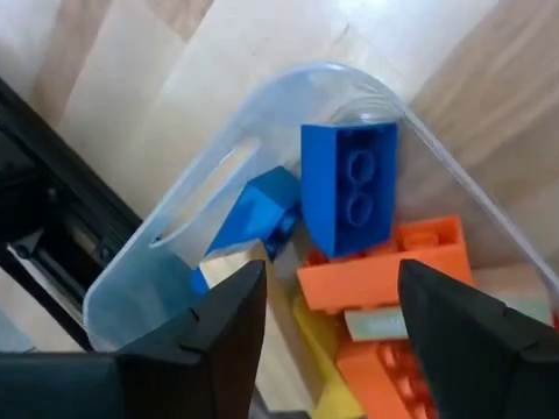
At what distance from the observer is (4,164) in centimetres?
20.3

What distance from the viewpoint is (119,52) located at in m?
0.195

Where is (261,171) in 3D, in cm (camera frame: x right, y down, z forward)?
(-0.9, -1.8, 18.5)

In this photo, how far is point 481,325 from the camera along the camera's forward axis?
0.214 feet

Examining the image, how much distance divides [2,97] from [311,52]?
18.7cm

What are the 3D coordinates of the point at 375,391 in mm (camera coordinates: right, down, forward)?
(40, 76, 154)

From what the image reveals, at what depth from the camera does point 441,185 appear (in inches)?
5.99

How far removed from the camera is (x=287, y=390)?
159mm

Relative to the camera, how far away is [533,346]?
0.058 meters

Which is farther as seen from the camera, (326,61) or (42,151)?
(42,151)

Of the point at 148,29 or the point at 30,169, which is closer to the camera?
the point at 148,29

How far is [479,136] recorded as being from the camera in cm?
14.2

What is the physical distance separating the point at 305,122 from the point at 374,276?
0.242 feet

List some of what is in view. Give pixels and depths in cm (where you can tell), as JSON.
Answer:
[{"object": "blue brick", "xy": [348, 185], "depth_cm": 13.4}, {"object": "clear tub", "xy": [269, 139]}]

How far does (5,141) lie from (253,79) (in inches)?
5.85

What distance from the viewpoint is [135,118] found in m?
0.205

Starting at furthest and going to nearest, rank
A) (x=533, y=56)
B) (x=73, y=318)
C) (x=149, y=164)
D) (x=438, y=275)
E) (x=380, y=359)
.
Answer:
1. (x=73, y=318)
2. (x=149, y=164)
3. (x=380, y=359)
4. (x=533, y=56)
5. (x=438, y=275)

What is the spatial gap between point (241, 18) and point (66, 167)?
0.443 feet
